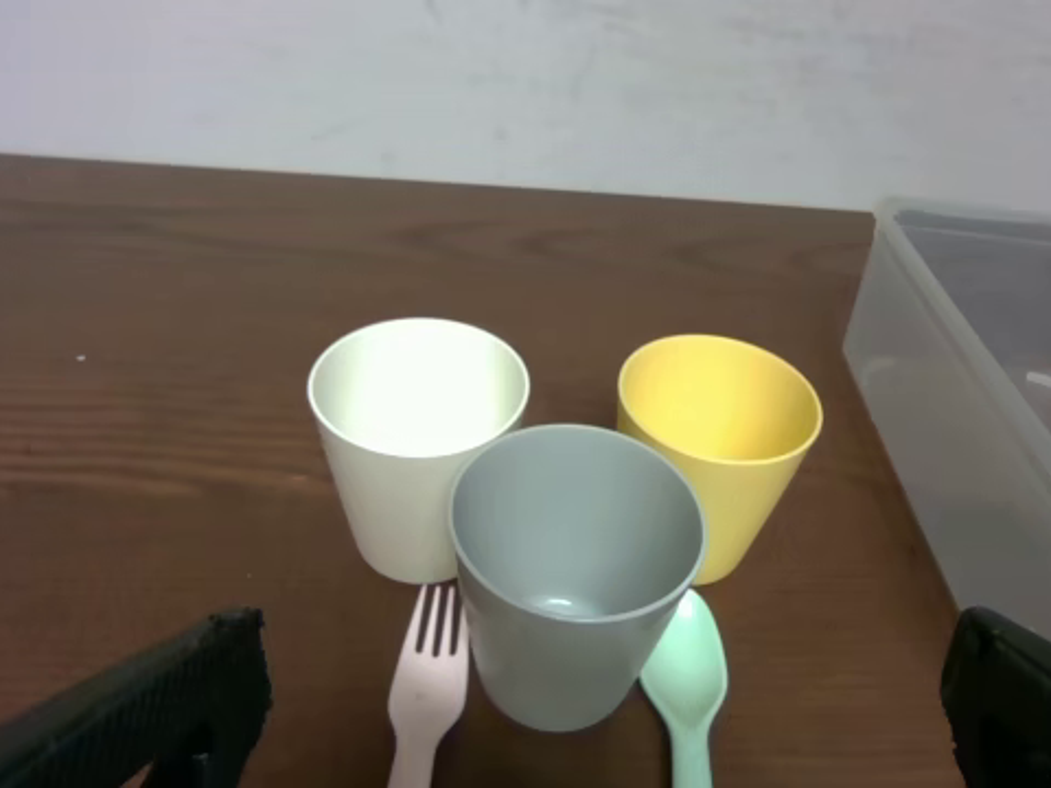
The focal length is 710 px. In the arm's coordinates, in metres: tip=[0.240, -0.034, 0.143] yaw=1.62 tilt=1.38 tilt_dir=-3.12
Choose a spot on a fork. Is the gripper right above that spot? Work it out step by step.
Fork: pixel (423, 703)
Going straight down, the gripper lands: below the image
Offset right in the image: about -0.039 m
Offset up in the image: about 0.073 m
Image right, in the arm's axes = (cos(yaw), sin(yaw)) = (cos(1.62), sin(1.62)) = (-0.049, 0.999)
Image up, in the arm's axes = (-sin(yaw), cos(yaw)) = (-0.999, -0.049)
Move = offset right * image right + offset up * image up = -0.039 * (-0.049, 0.999) + 0.073 * (-0.999, -0.049) = (-0.071, -0.043) m
New position = tip + move = (0.240, -0.034) + (-0.071, -0.043) = (0.169, -0.077) m
Distance to move = sqrt((-0.071)^2 + (-0.043)^2) = 0.083 m
Lined up (within 0.02 m)? 0.083 >= 0.02, so no
